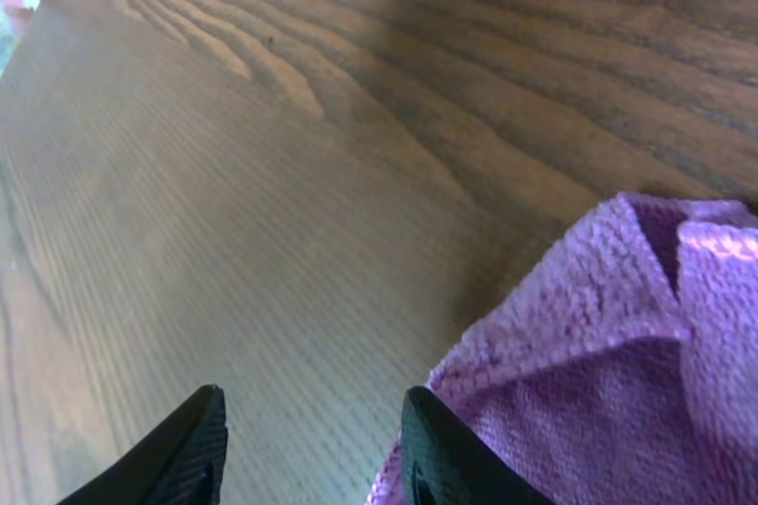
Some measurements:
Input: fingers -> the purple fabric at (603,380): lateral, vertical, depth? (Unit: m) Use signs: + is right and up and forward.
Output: +0.066, +0.002, +0.011
